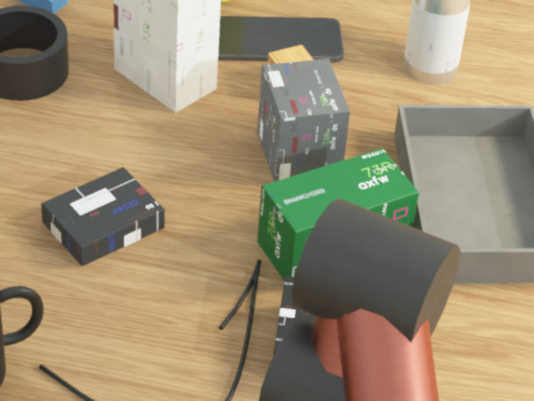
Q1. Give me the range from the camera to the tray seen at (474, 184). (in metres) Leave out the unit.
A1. 1.50

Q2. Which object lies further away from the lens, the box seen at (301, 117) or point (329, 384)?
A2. box seen at (301, 117)

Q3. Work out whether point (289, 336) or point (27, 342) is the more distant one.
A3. point (27, 342)

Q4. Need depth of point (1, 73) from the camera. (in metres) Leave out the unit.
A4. 1.53

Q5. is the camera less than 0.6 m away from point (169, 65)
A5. no

